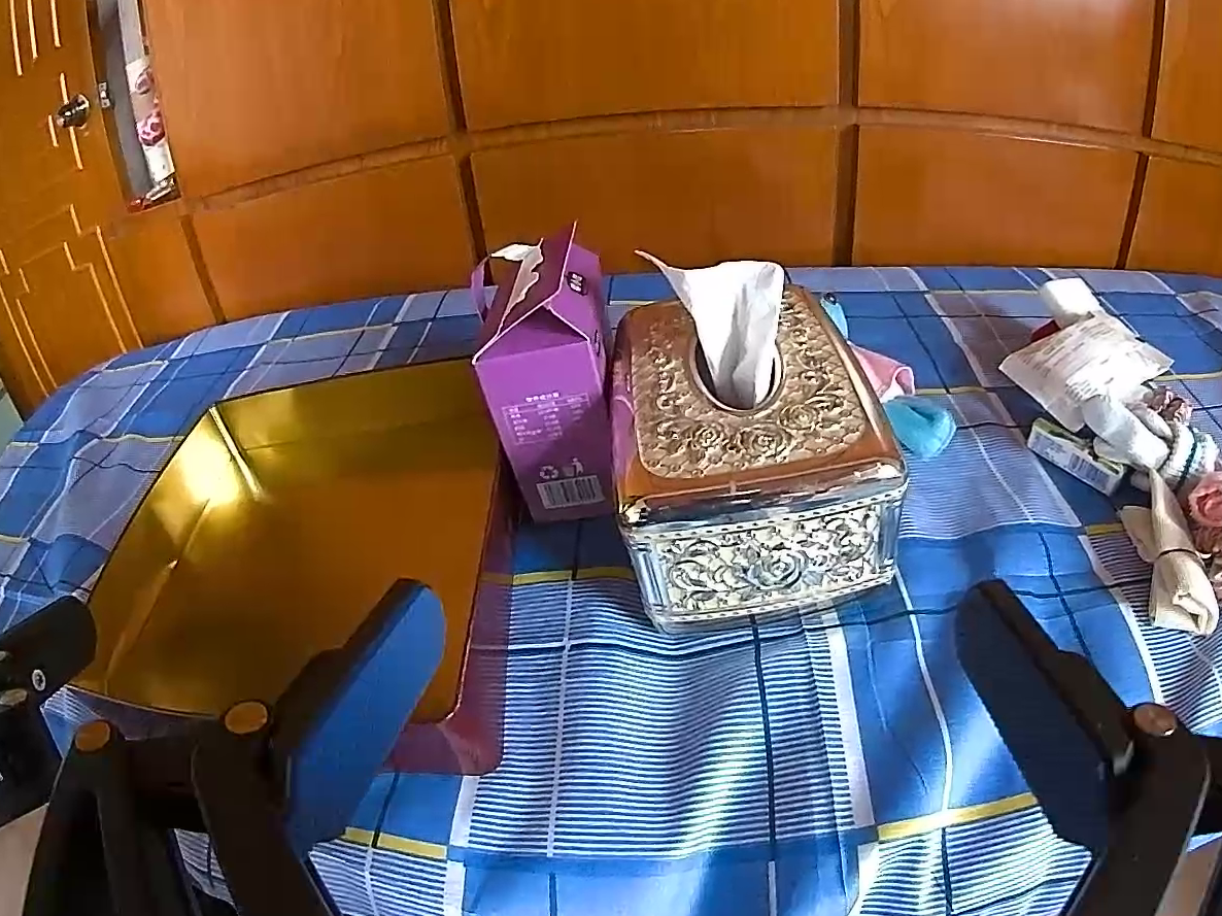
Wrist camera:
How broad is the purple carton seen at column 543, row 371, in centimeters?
Maybe 6.4 centimeters.
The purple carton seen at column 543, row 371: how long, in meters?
I'd guess 0.151 meters.
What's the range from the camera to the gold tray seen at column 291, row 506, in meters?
Its depth is about 0.376 meters.
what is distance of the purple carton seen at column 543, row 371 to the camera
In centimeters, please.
30.1 centimeters from the camera.
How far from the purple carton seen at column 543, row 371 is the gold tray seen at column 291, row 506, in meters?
0.243 meters or so.
